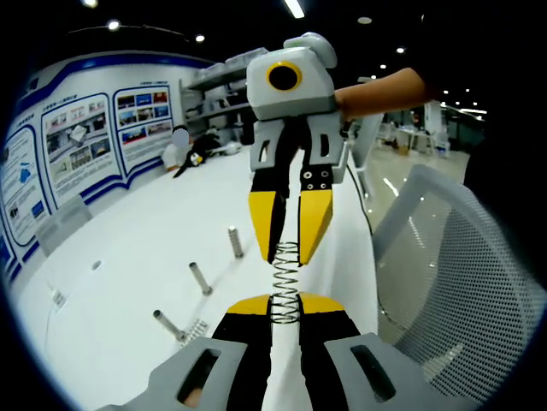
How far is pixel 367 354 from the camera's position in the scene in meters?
0.046

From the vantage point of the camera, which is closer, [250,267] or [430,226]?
[430,226]

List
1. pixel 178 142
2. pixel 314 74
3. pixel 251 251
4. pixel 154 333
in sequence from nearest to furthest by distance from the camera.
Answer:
pixel 314 74 < pixel 154 333 < pixel 251 251 < pixel 178 142

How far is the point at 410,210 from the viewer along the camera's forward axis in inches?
9.40

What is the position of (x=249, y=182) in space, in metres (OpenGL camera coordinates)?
(-0.109, 0.099, -0.652)

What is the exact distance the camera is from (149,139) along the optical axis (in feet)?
5.952

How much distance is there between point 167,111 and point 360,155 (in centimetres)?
258.3

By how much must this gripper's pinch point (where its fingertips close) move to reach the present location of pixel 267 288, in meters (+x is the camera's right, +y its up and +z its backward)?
(-0.019, -0.054, -0.125)

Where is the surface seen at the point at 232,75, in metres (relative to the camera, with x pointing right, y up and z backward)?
(-0.683, 1.951, -2.051)

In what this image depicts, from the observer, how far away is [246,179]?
69.5 cm

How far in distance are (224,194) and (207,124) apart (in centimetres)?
284.4

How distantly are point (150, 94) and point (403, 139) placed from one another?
5.382 m

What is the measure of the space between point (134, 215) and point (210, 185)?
0.334 m

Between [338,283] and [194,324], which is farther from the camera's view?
[338,283]

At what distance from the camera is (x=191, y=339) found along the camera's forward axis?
0.164 m

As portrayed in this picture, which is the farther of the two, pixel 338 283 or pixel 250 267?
pixel 250 267

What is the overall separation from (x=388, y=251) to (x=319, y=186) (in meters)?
0.240

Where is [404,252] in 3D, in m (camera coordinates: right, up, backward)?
(0.197, -0.066, -0.229)

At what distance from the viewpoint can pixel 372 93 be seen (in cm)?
19.2

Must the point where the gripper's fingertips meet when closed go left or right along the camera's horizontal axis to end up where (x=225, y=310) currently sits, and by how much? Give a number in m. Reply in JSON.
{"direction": "left", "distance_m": 0.076}

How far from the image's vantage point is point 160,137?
198.4 centimetres

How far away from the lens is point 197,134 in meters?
2.628

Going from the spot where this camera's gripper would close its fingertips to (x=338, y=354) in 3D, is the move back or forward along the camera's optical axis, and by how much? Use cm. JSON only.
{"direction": "back", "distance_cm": 6.9}

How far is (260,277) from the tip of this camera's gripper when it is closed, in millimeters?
155

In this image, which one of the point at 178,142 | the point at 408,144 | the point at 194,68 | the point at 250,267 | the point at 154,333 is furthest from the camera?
the point at 408,144

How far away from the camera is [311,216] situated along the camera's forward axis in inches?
4.28

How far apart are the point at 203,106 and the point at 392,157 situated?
3933 millimetres
